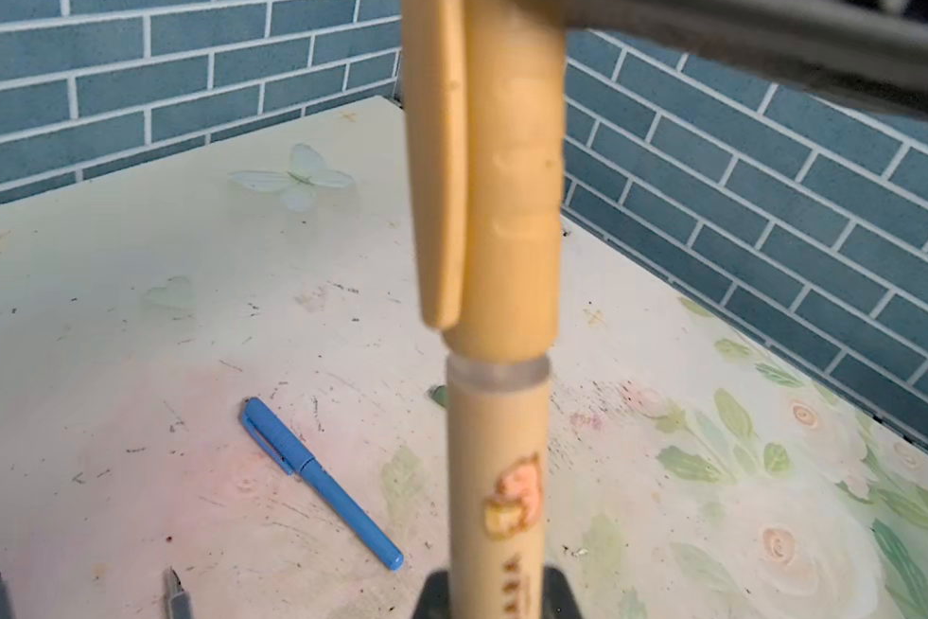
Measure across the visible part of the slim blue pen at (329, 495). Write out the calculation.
Physical span ≈ 13.3 cm
Edge pixels: (244, 406), (399, 567)
Span in the image = √((399 − 244)² + (567 − 406)²) = 223 px
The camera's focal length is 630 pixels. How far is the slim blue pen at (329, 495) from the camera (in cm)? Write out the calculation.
Depth = focal length × physical span / span in the image = 630 × 13.3 / 223 = 37.6 cm
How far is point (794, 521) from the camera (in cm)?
47.0
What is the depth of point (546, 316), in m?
0.07
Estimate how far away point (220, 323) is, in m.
0.46
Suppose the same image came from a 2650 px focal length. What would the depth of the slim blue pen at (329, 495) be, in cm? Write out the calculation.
Depth = focal length × physical span / span in the image = 2650 × 13.3 / 223 = 158.0 cm
